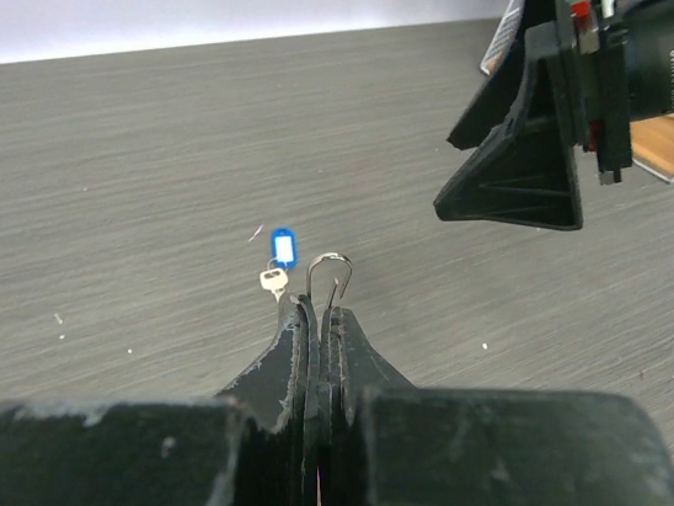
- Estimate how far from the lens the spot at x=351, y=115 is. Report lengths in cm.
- around 60.0 centimeters
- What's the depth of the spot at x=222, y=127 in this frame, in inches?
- around 21.7 inches
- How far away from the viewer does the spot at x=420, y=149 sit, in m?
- around 0.582 meters
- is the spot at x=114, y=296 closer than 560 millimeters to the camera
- yes
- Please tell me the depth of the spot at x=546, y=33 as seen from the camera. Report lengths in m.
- around 0.190 meters
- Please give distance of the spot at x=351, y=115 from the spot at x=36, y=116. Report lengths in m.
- around 0.353 meters
